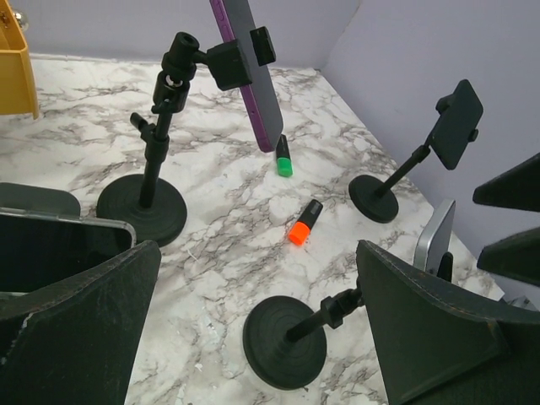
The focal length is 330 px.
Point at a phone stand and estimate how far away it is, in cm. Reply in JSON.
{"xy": [460, 109], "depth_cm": 50.8}
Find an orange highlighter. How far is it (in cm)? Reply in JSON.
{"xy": [300, 231], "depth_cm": 51.8}
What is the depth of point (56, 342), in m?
0.08
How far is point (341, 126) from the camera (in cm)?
79.3
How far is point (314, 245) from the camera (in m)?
0.54
